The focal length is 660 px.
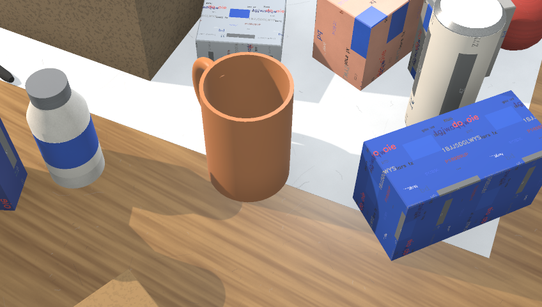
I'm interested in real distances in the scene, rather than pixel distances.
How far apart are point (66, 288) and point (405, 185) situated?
26.0 centimetres

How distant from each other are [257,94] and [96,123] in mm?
157

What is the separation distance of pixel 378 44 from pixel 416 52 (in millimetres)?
45

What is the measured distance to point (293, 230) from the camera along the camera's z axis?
52.5 centimetres

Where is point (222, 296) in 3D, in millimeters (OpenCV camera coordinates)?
(-36, 106, 490)

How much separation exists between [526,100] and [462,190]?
19.5 cm

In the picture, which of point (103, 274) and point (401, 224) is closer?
point (401, 224)

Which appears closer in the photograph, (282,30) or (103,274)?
(103,274)

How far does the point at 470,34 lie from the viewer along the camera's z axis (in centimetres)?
47.3

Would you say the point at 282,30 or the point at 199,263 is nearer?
the point at 199,263

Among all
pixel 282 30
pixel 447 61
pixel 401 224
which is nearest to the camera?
pixel 401 224

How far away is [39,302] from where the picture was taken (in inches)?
19.12

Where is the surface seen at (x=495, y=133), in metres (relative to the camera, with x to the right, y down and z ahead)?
(0.166, -0.015, 0.489)

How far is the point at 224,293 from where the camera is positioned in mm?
491

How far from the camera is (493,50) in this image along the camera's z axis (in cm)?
49.6

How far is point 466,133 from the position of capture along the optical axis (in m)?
0.489

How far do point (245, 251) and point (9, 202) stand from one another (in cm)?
19.1

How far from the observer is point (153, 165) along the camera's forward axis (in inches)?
22.13

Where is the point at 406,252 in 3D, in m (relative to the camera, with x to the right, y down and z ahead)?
(0.104, 0.076, 0.508)

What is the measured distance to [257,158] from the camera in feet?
1.623

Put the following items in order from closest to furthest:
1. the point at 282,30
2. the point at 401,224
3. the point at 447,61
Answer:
1. the point at 401,224
2. the point at 447,61
3. the point at 282,30

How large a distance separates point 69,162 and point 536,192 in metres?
0.370

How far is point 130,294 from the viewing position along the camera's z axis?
1.480 ft
